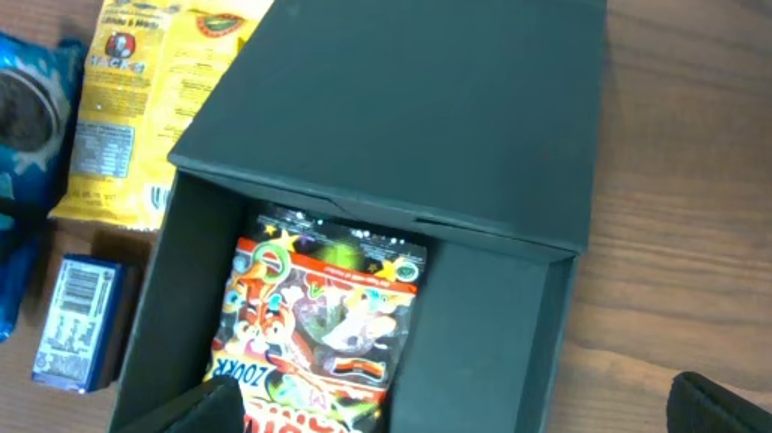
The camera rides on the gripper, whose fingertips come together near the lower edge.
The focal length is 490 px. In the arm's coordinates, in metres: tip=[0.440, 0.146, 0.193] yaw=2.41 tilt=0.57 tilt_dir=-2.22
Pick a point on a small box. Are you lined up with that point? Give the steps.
Small box: pixel (90, 303)
Spot straight below the gripper: (466, 338)
Offset right in the image ≈ -0.221 m
Offset up in the image ≈ 0.019 m
Image right, in the arm's axes = (cos(yaw), sin(yaw)) = (cos(2.41), sin(2.41)) = (-0.744, 0.668)
Image up, in the arm's axes = (-sin(yaw), cos(yaw)) = (-0.668, -0.744)
Move = offset right * image right + offset up * image up = -0.221 * (-0.744, 0.668) + 0.019 * (-0.668, -0.744) = (0.152, -0.162) m
New position = tip + move = (0.440, 0.146) + (0.152, -0.162) = (0.592, -0.016) m
Length of the move = sqrt(0.152^2 + (-0.162)^2) = 0.222 m
Lined up (within 0.02 m)? 0.222 >= 0.02, so no
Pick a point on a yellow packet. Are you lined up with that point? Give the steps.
Yellow packet: pixel (180, 17)
Spot straight below the gripper: (466, 338)
Offset right in the image ≈ -0.174 m
Offset up in the image ≈ 0.192 m
Image right, in the arm's axes = (cos(yaw), sin(yaw)) = (cos(2.41), sin(2.41)) = (-0.744, 0.668)
Image up, in the arm's axes = (-sin(yaw), cos(yaw)) = (-0.668, -0.744)
Move = offset right * image right + offset up * image up = -0.174 * (-0.744, 0.668) + 0.192 * (-0.668, -0.744) = (0.001, -0.259) m
New position = tip + move = (0.440, 0.146) + (0.001, -0.259) = (0.441, -0.113) m
Length of the move = sqrt(0.001^2 + (-0.259)^2) = 0.259 m
Lined up (within 0.02 m)? 0.259 >= 0.02, so no
